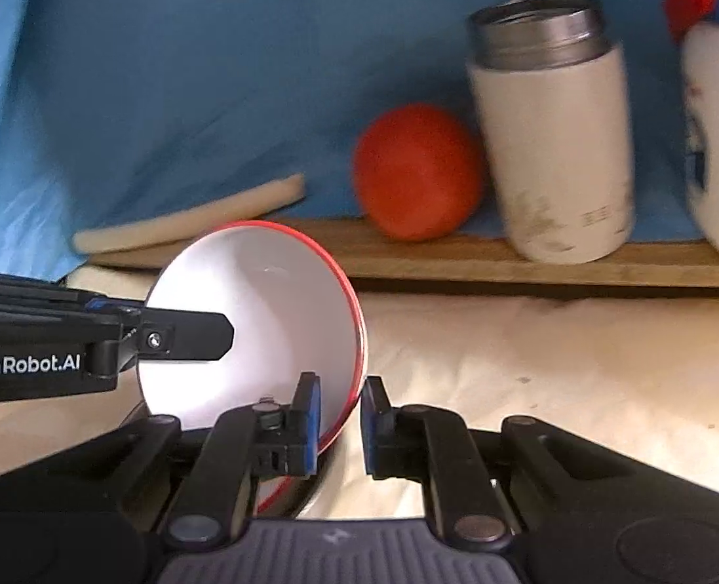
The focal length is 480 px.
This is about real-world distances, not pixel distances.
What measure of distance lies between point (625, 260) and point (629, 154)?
1.85 inches

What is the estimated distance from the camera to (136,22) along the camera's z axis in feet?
0.954

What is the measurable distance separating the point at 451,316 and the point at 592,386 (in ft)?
0.308

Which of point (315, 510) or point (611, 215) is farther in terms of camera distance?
point (315, 510)

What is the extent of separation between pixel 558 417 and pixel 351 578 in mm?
196

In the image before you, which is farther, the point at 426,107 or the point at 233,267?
the point at 426,107

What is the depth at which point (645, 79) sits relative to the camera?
184 mm

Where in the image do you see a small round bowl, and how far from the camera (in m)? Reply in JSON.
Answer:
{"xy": [260, 331], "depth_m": 0.162}

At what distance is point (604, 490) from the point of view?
62 mm

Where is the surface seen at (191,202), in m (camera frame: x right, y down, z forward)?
(-0.141, -0.075, 0.383)

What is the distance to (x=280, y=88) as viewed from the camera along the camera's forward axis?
0.974 ft

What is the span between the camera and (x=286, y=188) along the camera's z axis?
0.325 m

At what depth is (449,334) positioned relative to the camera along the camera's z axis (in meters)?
0.275

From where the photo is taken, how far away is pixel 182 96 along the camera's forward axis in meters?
0.322

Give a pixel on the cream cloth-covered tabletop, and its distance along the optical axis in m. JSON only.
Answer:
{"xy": [626, 392], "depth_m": 0.208}

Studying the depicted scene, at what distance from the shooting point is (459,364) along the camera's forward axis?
0.262m

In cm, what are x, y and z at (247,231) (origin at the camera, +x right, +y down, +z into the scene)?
(-3.5, -1.9, 14.8)

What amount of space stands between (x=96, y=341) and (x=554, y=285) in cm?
22.8

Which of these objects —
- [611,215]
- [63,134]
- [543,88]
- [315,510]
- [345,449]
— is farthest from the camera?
[63,134]
